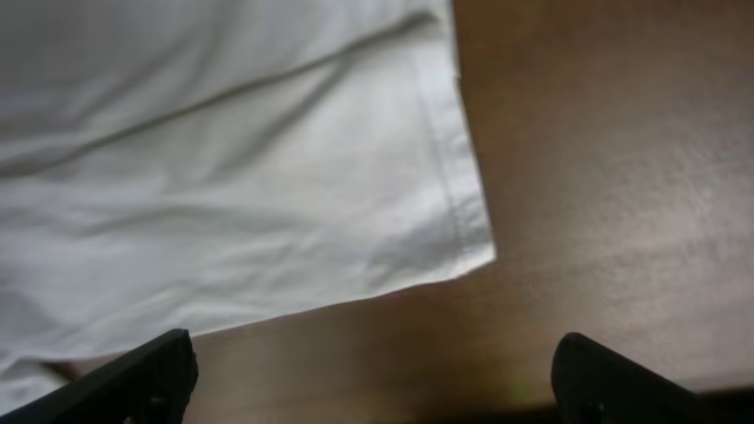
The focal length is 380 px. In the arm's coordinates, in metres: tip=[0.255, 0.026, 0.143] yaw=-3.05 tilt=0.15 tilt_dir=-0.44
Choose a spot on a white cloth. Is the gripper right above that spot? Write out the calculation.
White cloth: at (239, 178)
Going straight down, the gripper lands at: (406, 180)
Offset right in the picture: about -0.112 m
Offset up in the picture: about -0.004 m
Picture right, in the arm's axes = (cos(yaw), sin(yaw)) = (cos(-3.05), sin(-3.05)) = (-0.996, -0.091)
Picture up, in the arm's axes = (-sin(yaw), cos(yaw)) = (0.091, -0.996)
Move = offset right * picture right + offset up * picture up = -0.112 * (-0.996, -0.091) + (-0.004) * (0.091, -0.996) = (0.111, 0.014) m
Target = tip + move = (0.255, 0.026) + (0.111, 0.014) = (0.366, 0.040) m
Length of the move = sqrt(0.111^2 + 0.014^2) = 0.112 m
Lined up (within 0.02 m)? 0.112 >= 0.02, so no
